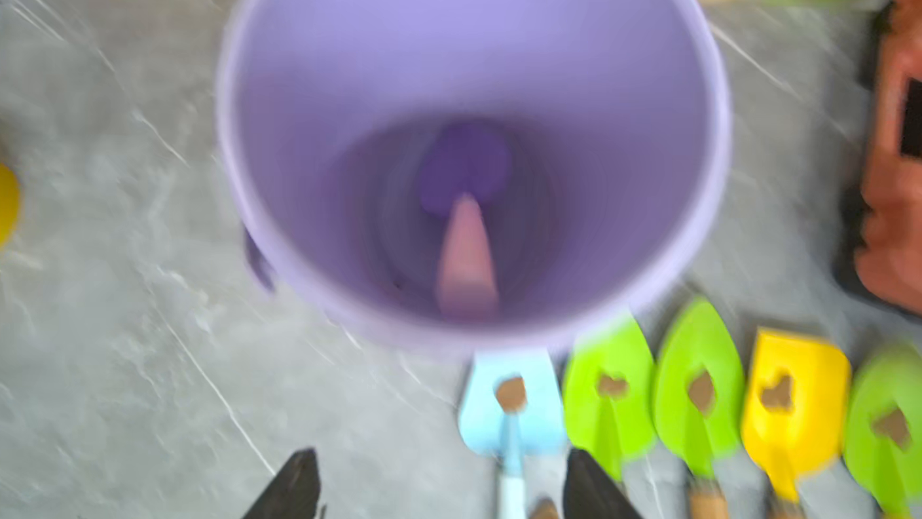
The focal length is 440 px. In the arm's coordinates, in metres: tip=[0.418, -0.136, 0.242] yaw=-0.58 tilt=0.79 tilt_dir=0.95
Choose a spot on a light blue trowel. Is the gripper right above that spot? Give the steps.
Light blue trowel: pixel (510, 419)
Spot straight below the gripper: (424, 413)
Error right in the picture ≈ 0.060 m
Error up in the picture ≈ -0.004 m
Picture right, in the arm's axes = (cos(yaw), sin(yaw)) = (cos(-0.58), sin(-0.58)) = (0.836, -0.548)
Picture up, in the arm's axes = (-sin(yaw), cos(yaw)) = (0.548, 0.836)
Move = error right × picture right + error up × picture up = 0.060 × (0.836, -0.548) + (-0.004) × (0.548, 0.836) = (0.048, -0.036) m
Goal = tip + move = (0.418, -0.136) + (0.048, -0.036) = (0.466, -0.172) m
Distance to move = √(0.048² + (-0.036)²) = 0.060 m
Lined up (within 0.02 m)? 0.060 ≥ 0.02, so no
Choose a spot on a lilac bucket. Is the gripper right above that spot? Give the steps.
Lilac bucket: pixel (628, 115)
Spot straight below the gripper: (424, 413)
Error right in the picture ≈ 0.100 m
Error up in the picture ≈ 0.140 m
Picture right, in the arm's axes = (cos(yaw), sin(yaw)) = (cos(-0.58), sin(-0.58)) = (0.836, -0.548)
Picture up, in the arm's axes = (-sin(yaw), cos(yaw)) = (0.548, 0.836)
Move = error right × picture right + error up × picture up = 0.100 × (0.836, -0.548) + 0.140 × (0.548, 0.836) = (0.160, 0.062) m
Goal = tip + move = (0.418, -0.136) + (0.160, 0.062) = (0.578, -0.074) m
Distance to move = √(0.160² + 0.062²) = 0.172 m
Lined up (within 0.02 m)? 0.172 ≥ 0.02, so no
